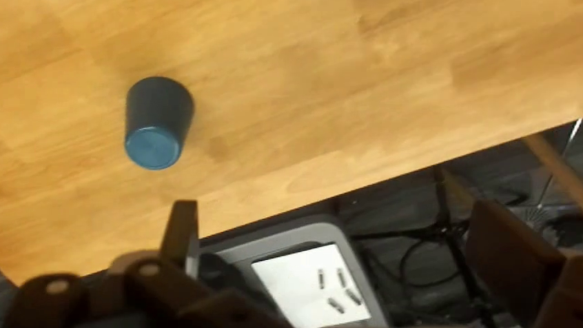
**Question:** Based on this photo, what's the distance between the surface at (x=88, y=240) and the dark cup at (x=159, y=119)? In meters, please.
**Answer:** 0.28

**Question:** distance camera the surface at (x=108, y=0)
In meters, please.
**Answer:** 0.48

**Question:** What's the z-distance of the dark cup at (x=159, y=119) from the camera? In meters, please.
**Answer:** 0.49

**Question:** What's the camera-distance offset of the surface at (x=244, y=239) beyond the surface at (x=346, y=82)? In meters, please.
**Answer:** 0.65

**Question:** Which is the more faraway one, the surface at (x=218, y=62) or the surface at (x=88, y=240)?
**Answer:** surface at (x=88, y=240)

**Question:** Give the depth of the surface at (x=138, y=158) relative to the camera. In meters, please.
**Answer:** 0.49

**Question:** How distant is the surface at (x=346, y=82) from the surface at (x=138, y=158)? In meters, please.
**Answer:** 0.24

